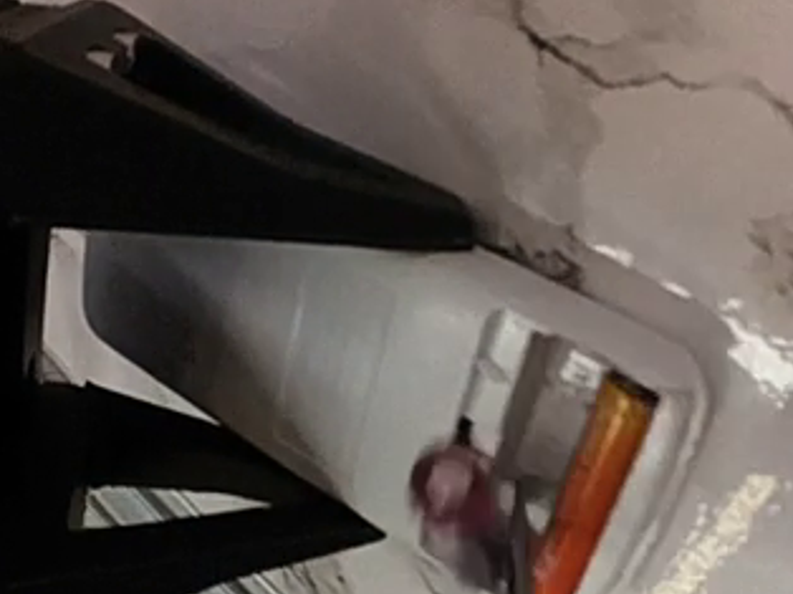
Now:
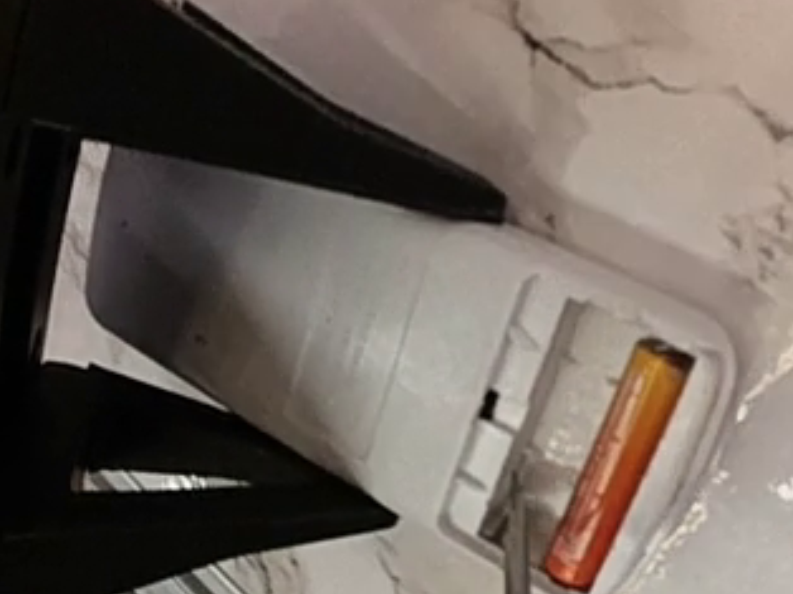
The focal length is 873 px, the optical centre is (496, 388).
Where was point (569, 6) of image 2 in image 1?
[573, 1]
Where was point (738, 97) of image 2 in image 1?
[759, 90]
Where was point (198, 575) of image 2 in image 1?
[250, 590]
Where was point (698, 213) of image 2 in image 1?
[722, 218]
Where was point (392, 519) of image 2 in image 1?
moved
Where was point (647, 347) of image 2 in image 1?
moved
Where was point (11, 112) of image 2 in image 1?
moved
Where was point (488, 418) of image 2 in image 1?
moved
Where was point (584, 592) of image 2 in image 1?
moved
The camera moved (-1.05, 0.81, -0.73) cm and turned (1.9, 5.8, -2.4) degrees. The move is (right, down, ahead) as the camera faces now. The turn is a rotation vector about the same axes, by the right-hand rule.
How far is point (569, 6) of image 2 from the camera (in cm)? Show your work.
Same point in image 1: (573, 1)
Lens distortion: too large to triangulate
Depth by eye ≈ 13.4 cm
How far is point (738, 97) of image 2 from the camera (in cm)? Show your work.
Same point in image 1: (759, 90)
Lens distortion: too large to triangulate
Depth by eye ≈ 12.5 cm
